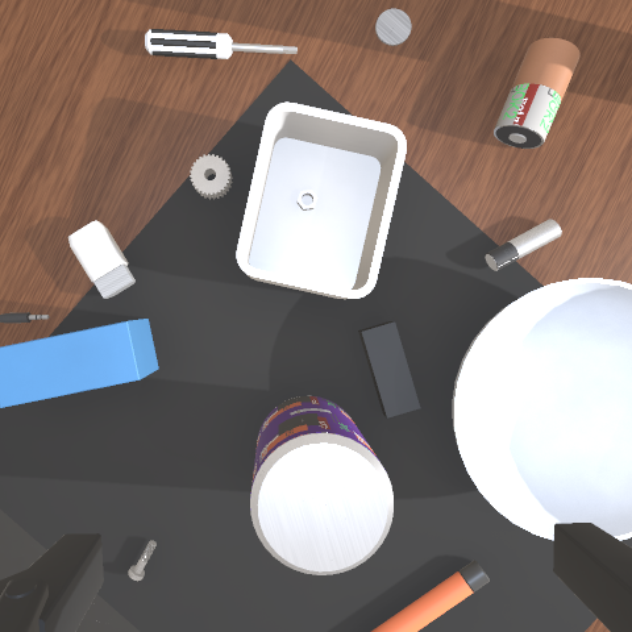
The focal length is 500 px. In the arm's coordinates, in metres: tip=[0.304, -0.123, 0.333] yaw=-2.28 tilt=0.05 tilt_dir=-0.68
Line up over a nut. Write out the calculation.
Nut: at (303, 194)
Going straight down, the gripper lands at: (289, 375)
Offset right in the picture ≈ 0.013 m
Offset up in the picture ≈ 0.128 m
Picture right, in the arm's axes = (cos(yaw), sin(yaw)) = (cos(-2.28), sin(-2.28)) = (-0.651, -0.759)
Picture up, in the arm's axes = (-sin(yaw), cos(yaw)) = (0.759, -0.651)
Move = offset right × picture right + offset up × picture up = 0.013 × (-0.651, -0.759) + 0.128 × (0.759, -0.651) = (0.089, -0.093) m
New position = tip + move = (0.304, -0.123) + (0.089, -0.093) = (0.393, -0.216) m
Distance to move = √(0.089² + (-0.093)²) = 0.129 m
Already lined up (within 0.02 m)? 0.129 ≥ 0.02, so no
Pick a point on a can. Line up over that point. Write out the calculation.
Can: at (317, 489)
Going straight down, the gripper lands at: (289, 375)
Offset right in the picture ≈ 0.010 m
Offset up in the picture ≈ -0.042 m
Picture right, in the arm's axes = (cos(yaw), sin(yaw)) = (cos(-2.28), sin(-2.28)) = (-0.651, -0.759)
Picture up, in the arm's axes = (-sin(yaw), cos(yaw)) = (0.759, -0.651)
Move = offset right × picture right + offset up × picture up = 0.010 × (-0.651, -0.759) + (-0.042) × (0.759, -0.651) = (-0.038, 0.020) m
New position = tip + move = (0.304, -0.123) + (-0.038, 0.020) = (0.266, -0.103) m
Distance to move = √((-0.038)² + 0.020²) = 0.043 m
Already lined up (within 0.02 m)? 0.043 ≥ 0.02, so no
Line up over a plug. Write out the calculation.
Plug: at (102, 258)
Going straight down, the gripper lands at: (289, 375)
Offset right in the picture ≈ -0.128 m
Offset up in the picture ≈ 0.086 m
Picture right, in the arm's axes = (cos(yaw), sin(yaw)) = (cos(-2.28), sin(-2.28)) = (-0.651, -0.759)
Picture up, in the arm's axes = (-sin(yaw), cos(yaw)) = (0.759, -0.651)
Move = offset right × picture right + offset up × picture up = -0.128 × (-0.651, -0.759) + 0.086 × (0.759, -0.651) = (0.149, 0.041) m
New position = tip + move = (0.304, -0.123) + (0.149, 0.041) = (0.453, -0.082) m
Distance to move = √(0.149² + 0.041²) = 0.155 m
Already lined up (within 0.02 m)? 0.155 ≥ 0.02, so no
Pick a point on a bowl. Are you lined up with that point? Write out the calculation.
Bowl: at (589, 408)
Going straight down, the gripper lands at: (289, 375)
Offset right in the picture ≈ 0.213 m
Offset up in the picture ≈ -0.028 m
Picture right, in the arm's axes = (cos(yaw), sin(yaw)) = (cos(-2.28), sin(-2.28)) = (-0.651, -0.759)
Picture up, in the arm's axes = (-sin(yaw), cos(yaw)) = (0.759, -0.651)
Move = offset right × picture right + offset up × picture up = 0.213 × (-0.651, -0.759) + (-0.028) × (0.759, -0.651) = (-0.160, -0.143) m
New position = tip + move = (0.304, -0.123) + (-0.160, -0.143) = (0.144, -0.266) m
Distance to move = √((-0.160)² + (-0.143)²) = 0.215 m
Lined up (within 0.02 m)? 0.215 ≥ 0.02, so no
